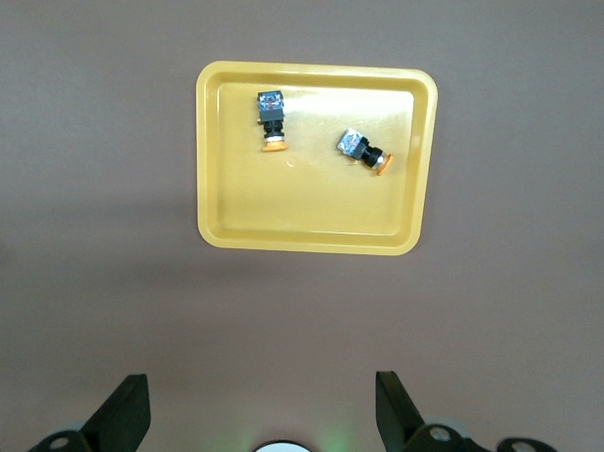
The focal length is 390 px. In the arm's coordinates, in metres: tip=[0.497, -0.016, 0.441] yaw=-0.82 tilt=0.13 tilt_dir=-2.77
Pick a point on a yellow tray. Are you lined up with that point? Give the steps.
Yellow tray: at (303, 198)
Where the gripper would land: (292, 210)
Error right in the picture ~ 0.018 m
Error up in the picture ~ 0.018 m
Picture right, in the arm's axes = (cos(yaw), sin(yaw)) = (cos(-0.82), sin(-0.82)) = (0.682, -0.731)
Picture up, in the arm's axes = (-sin(yaw), cos(yaw)) = (0.731, 0.682)
Move = error right * picture right + error up * picture up = 0.018 * (0.682, -0.731) + 0.018 * (0.731, 0.682) = (0.025, -0.001) m
New position = tip + move = (0.497, -0.016) + (0.025, -0.001) = (0.522, -0.017) m
Distance to move = sqrt(0.025**2 + (-0.001)**2) = 0.025 m
Lined up (within 0.02 m)? 0.025 >= 0.02, so no
